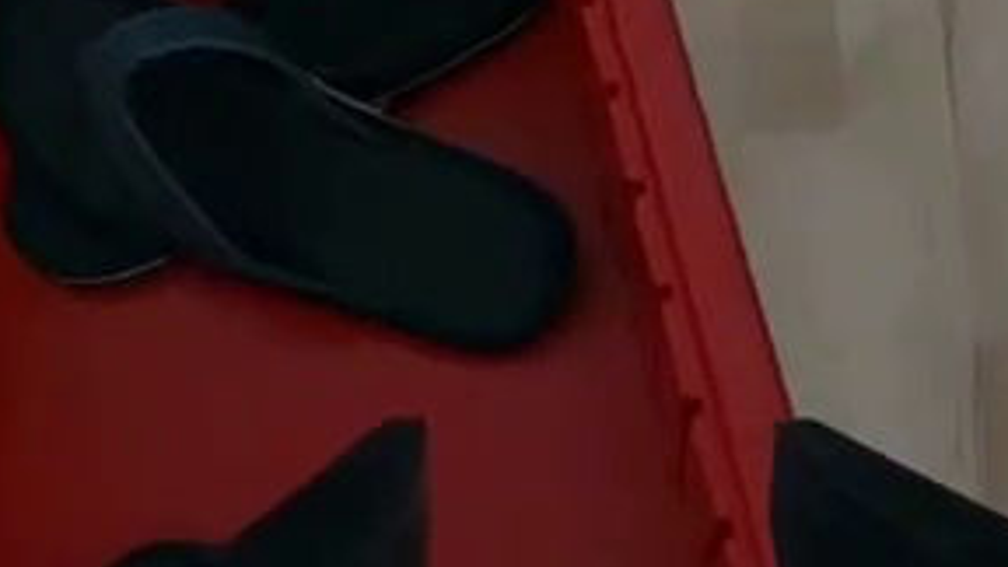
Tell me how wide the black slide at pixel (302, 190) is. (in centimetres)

about 8.8 centimetres

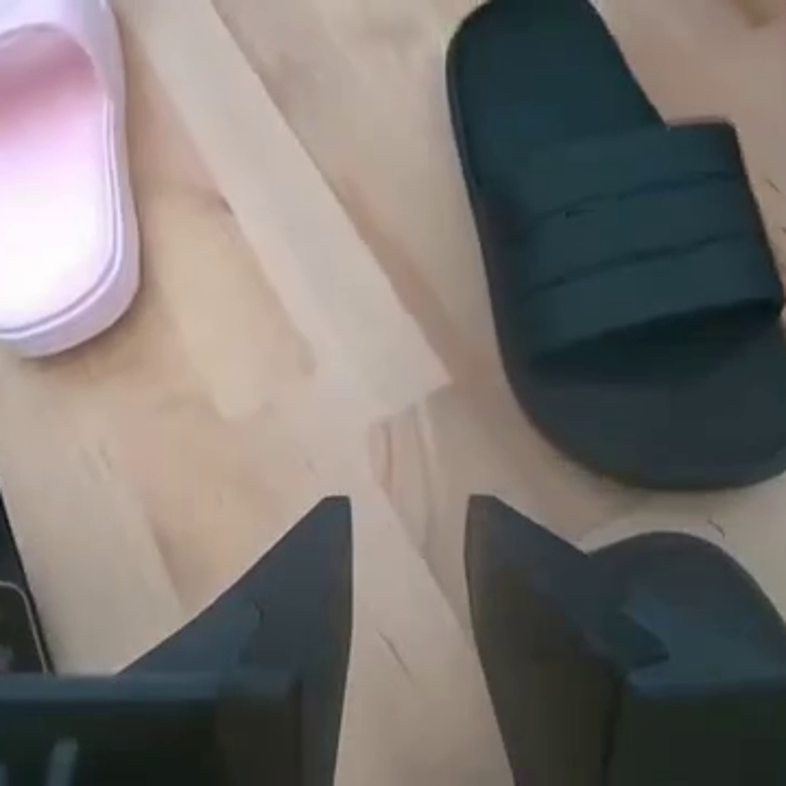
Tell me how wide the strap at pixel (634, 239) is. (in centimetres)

about 8.6 centimetres

